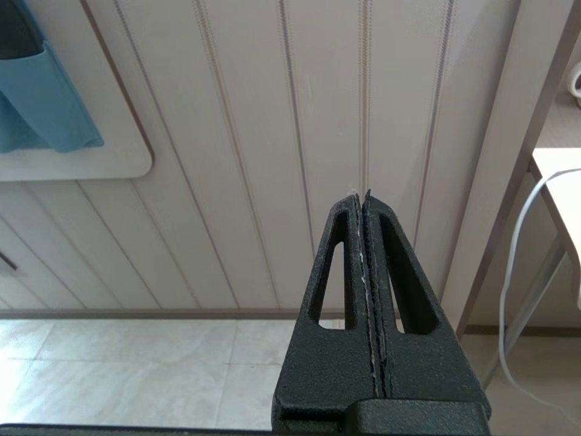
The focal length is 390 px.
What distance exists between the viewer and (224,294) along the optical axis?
1.09m

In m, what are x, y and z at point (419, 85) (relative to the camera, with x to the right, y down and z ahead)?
(0.209, -0.214, 0.619)

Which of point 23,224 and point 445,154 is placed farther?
point 23,224

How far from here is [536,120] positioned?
0.44 meters

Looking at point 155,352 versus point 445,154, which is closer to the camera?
point 445,154

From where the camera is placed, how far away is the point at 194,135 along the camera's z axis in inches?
28.91

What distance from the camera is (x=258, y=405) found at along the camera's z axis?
38.32 inches

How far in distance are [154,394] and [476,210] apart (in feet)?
2.93

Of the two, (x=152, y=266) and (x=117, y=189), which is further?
(x=152, y=266)

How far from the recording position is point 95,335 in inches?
46.29

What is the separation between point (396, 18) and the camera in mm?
554

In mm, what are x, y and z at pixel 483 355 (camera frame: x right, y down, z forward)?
(510, 361, 984)

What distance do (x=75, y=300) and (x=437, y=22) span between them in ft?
3.74

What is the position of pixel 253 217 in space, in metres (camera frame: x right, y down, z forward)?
(-0.077, 0.000, 0.871)

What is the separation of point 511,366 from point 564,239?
0.71m

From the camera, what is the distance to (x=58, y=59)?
641 mm

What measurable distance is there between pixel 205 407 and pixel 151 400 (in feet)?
0.48

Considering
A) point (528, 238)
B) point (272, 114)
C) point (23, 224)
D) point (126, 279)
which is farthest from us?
point (126, 279)

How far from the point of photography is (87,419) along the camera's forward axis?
3.368ft

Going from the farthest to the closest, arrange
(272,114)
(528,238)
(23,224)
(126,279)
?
(126,279), (23,224), (528,238), (272,114)

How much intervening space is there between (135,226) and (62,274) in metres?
0.32

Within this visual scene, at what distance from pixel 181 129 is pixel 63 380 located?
0.82 m

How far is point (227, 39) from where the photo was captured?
60.5cm
